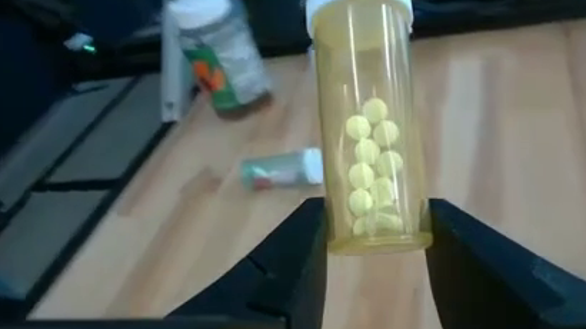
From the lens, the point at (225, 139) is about 17.3 inches away.
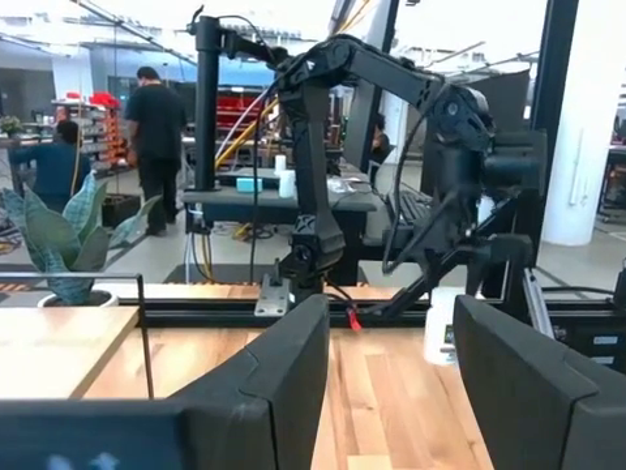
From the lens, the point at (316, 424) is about 3.5 inches away.
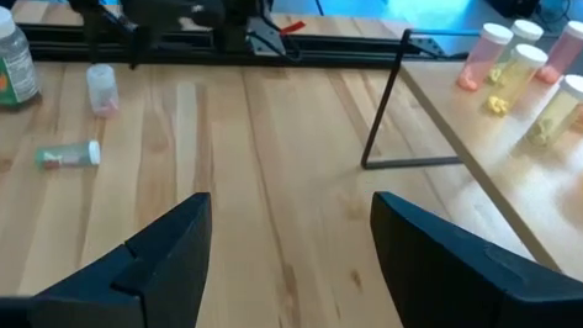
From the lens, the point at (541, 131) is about 13.7 inches away.
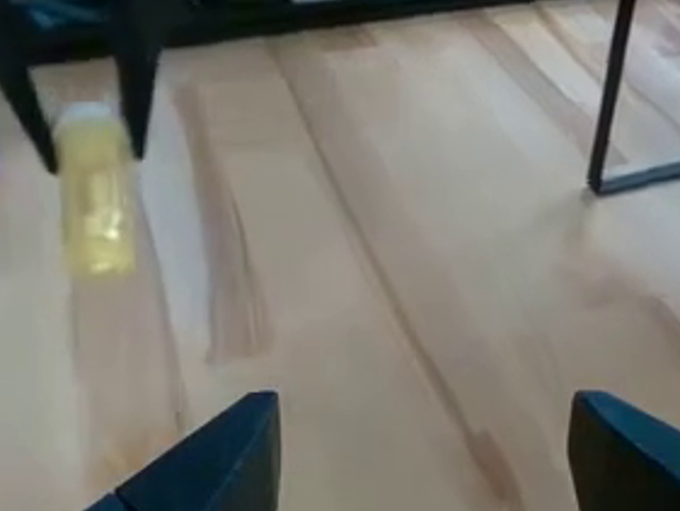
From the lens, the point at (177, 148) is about 17.7 inches away.
